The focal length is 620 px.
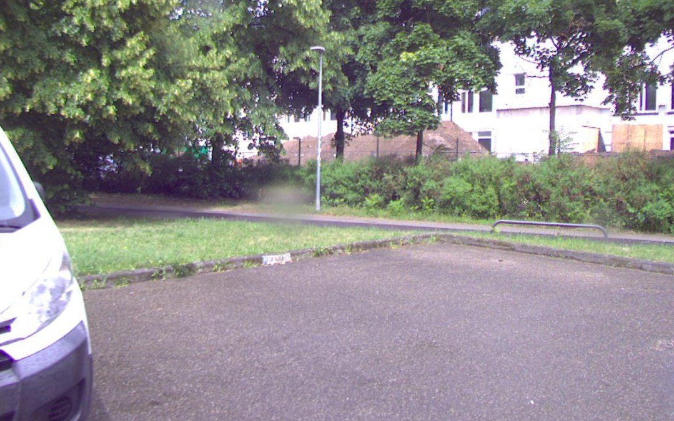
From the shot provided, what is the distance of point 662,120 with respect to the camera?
45810 millimetres

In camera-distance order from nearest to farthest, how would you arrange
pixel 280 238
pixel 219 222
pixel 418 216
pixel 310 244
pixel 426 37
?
pixel 310 244 < pixel 280 238 < pixel 219 222 < pixel 418 216 < pixel 426 37

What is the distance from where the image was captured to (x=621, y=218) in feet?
49.8

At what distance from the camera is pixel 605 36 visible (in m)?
16.7

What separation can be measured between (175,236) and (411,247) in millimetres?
4135

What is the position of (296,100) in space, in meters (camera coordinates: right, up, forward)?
(-1.47, 3.83, 22.09)

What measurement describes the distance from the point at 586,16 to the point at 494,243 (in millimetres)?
8567

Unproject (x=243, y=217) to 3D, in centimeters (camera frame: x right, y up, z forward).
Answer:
(-235, -16, 1543)

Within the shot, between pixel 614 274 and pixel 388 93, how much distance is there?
31.4ft

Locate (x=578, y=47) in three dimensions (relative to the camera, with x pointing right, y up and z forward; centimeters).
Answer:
(642, 423, 1688)

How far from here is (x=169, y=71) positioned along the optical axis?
13453mm

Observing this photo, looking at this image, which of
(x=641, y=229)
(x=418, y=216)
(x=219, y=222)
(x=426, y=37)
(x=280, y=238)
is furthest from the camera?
(x=426, y=37)

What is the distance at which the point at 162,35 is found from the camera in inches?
528

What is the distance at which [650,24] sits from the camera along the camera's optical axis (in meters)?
15.7

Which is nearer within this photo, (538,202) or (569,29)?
(538,202)

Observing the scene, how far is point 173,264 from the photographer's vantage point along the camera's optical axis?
801cm

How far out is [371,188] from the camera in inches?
732

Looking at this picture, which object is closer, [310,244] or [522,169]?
[310,244]

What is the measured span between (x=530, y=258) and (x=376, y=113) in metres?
11.7

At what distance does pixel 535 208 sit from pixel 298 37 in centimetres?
826

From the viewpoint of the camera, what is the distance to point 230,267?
8.51m

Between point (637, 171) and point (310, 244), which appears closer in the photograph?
point (310, 244)

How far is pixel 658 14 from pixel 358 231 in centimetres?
993
